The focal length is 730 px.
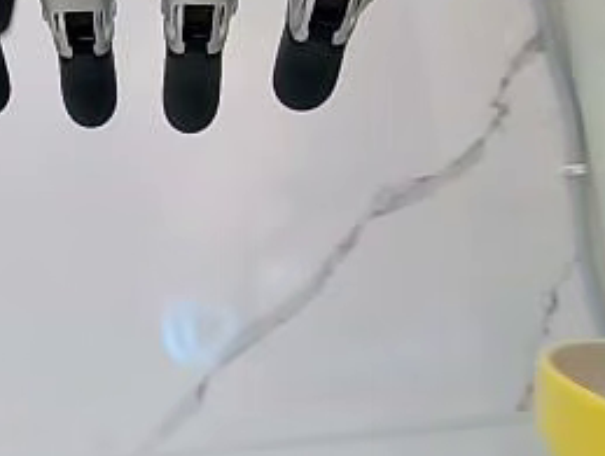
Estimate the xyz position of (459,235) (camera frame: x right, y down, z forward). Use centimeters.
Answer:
(9.6, 0.5, 52.6)

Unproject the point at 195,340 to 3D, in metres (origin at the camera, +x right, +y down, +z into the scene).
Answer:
(-0.076, 0.081, 0.527)

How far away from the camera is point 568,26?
1.448 ft

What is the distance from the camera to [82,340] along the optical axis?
0.52 m

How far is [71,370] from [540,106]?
35.6cm

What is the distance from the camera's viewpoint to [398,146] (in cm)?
52.0

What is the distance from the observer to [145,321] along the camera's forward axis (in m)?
0.53

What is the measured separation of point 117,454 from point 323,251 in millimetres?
212

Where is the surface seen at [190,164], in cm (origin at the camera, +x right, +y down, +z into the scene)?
(-7.8, -4.4, 51.8)

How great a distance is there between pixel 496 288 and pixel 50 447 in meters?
0.33

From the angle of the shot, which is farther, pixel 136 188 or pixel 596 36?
pixel 136 188

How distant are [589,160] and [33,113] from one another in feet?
1.14

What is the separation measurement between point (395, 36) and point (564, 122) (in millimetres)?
117

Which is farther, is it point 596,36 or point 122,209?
point 122,209

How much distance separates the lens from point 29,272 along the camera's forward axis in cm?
51.8

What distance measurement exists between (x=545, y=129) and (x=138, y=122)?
0.848 ft

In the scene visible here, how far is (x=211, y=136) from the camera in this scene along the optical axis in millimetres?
517

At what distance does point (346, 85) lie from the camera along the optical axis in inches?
20.32

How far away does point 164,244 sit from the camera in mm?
521

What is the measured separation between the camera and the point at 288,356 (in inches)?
20.85
